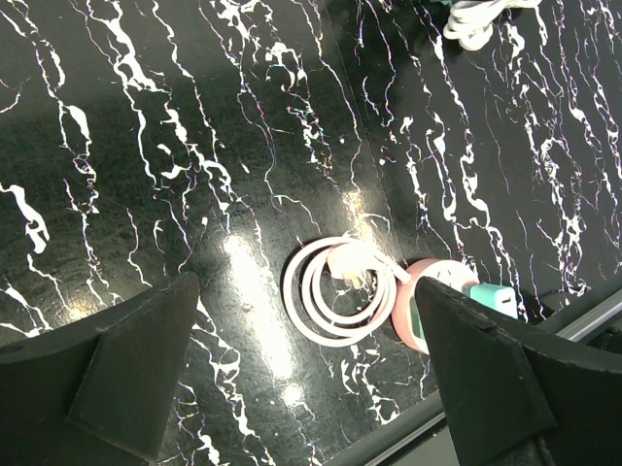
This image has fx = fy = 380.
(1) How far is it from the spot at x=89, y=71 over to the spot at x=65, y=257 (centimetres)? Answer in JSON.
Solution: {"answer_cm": 14.7}
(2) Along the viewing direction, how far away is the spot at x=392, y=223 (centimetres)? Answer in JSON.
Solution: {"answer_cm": 39.6}
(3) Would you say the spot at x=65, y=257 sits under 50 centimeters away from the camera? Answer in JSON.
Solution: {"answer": true}
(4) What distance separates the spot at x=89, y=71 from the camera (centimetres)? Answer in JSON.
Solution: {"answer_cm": 29.4}
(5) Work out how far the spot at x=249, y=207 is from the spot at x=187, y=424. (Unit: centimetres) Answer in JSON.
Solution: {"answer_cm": 19.3}
